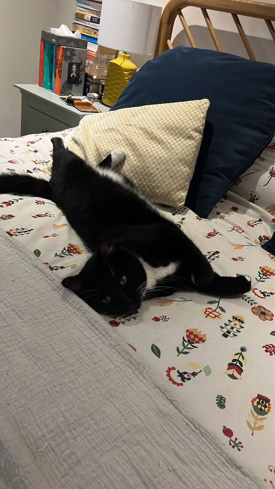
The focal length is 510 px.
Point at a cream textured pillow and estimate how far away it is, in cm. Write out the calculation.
Location: (148, 145)
Endpoints: (73, 133), (197, 153)
Apparent size = √((197 - 73)² + (153 - 133)²) = 126 px
True size ≈ 36.9 cm
Distance = focal length × true size / apparent size = 510 × 36.9 / 126 = 149.4 cm
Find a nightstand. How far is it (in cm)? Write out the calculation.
Location: (47, 111)
Endpoints: (21, 107), (106, 111)
Apparent size = √((106 - 21)² + (111 - 107)²) = 85 px
True size ≈ 36.0 cm
Distance = focal length × true size / apparent size = 510 × 36.0 / 85 = 216.0 cm
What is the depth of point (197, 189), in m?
1.518
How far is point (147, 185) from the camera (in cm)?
147.6
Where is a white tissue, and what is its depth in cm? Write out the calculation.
Location: (65, 32)
Endpoints: (50, 28), (80, 35)
Apparent size = √((80 - 50)² + (35 - 28)²) = 31 px
True size ≈ 13.3 cm
Distance = focal length × true size / apparent size = 510 × 13.3 / 31 = 218.8 cm
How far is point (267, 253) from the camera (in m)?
1.390
